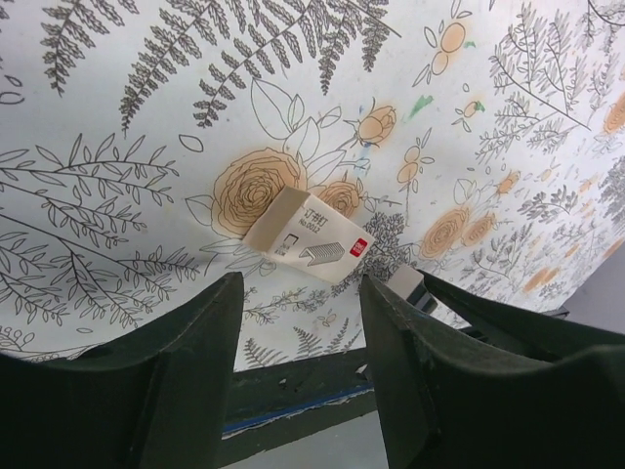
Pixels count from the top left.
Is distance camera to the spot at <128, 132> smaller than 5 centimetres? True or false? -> False.
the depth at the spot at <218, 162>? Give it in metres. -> Around 0.130 metres.
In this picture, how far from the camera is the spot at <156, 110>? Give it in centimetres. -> Around 11.0 centimetres.
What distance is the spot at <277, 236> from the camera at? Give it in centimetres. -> Around 14.8 centimetres.
